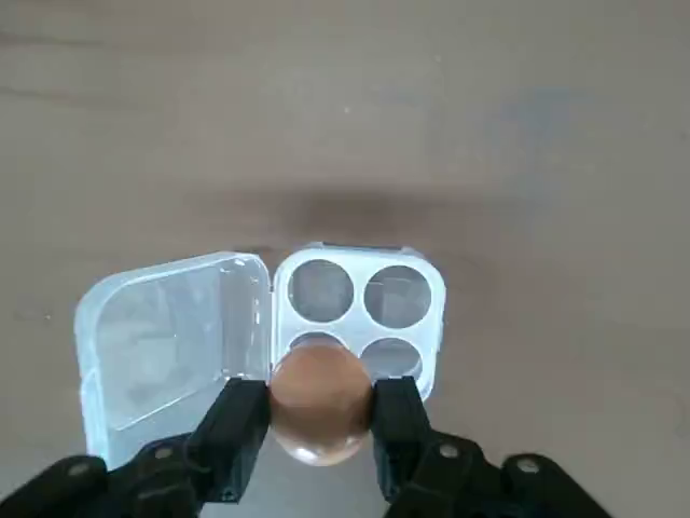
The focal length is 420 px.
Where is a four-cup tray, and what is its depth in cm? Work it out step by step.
Pixel: (361, 305)
Edge pixels: (272, 299), (442, 328)
Apparent span = sqrt((442 - 272)^2 + (328 - 299)^2) = 172 px
True span: about 10.5 cm
Depth = focal length * true span / apparent span = 420 * 10.5 / 172 = 25.6 cm
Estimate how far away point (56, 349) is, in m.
0.303
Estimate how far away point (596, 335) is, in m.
0.286
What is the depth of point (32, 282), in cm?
29.1
